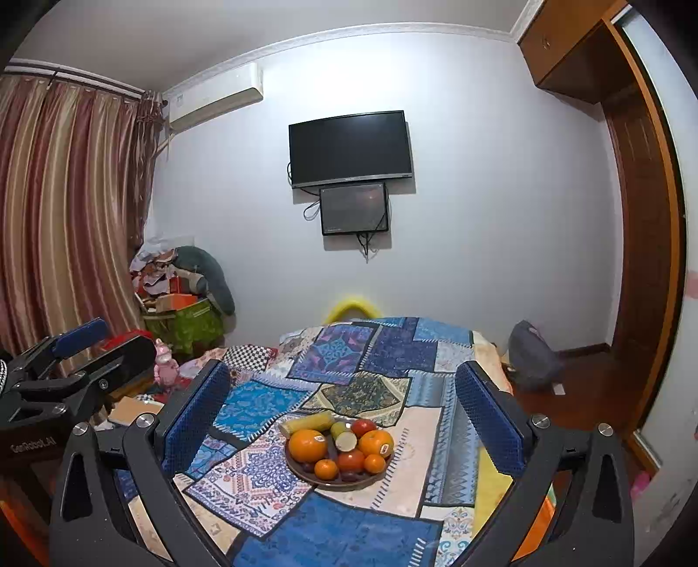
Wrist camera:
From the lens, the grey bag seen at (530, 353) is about 130.9 cm away.
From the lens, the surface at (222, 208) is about 172.4 cm away.
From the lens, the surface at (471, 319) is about 156.9 cm away.
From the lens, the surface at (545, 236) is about 135.6 cm away.
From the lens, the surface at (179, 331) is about 144.2 cm away.
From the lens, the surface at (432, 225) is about 150.0 cm away.
